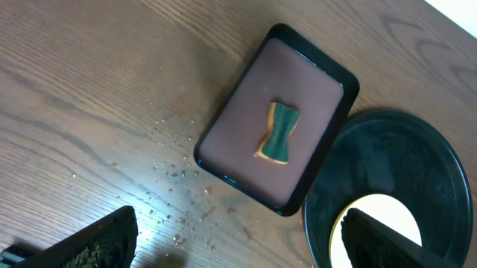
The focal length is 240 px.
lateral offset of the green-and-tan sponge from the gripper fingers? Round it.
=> Maybe 7 cm right.
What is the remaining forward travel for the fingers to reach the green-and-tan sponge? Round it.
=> Close to 30 cm.
